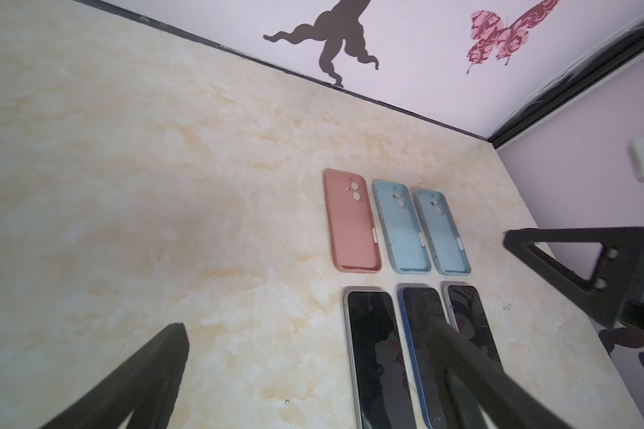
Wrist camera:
* **the deep blue phone at (422, 310) camera range:** 0.352 m
* **the deep blue phone at (422, 310) sideways distance from gripper:** right by 0.162 m
